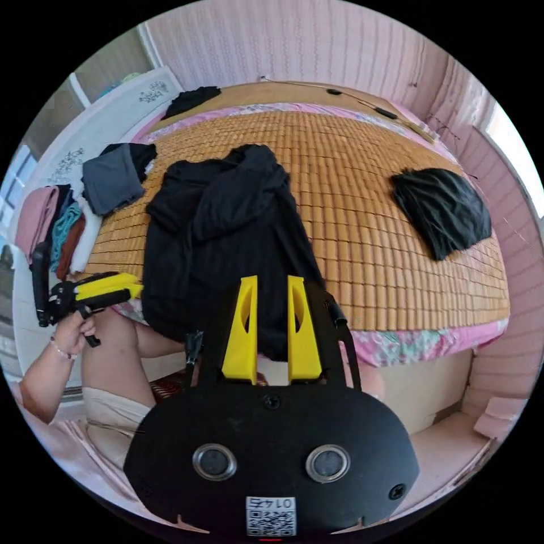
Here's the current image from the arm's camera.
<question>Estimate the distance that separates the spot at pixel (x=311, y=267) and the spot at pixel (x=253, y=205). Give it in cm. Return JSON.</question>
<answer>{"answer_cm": 16.0}</answer>
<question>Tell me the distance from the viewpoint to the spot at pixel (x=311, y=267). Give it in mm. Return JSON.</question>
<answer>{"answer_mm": 252}</answer>
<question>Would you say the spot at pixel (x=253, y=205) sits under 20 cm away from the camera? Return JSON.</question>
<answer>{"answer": false}</answer>
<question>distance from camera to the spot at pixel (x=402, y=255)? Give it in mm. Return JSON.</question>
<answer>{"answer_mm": 256}</answer>
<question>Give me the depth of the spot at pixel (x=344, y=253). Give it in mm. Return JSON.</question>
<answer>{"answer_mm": 266}</answer>
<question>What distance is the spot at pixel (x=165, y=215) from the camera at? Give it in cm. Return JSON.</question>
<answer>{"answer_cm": 29.3}</answer>
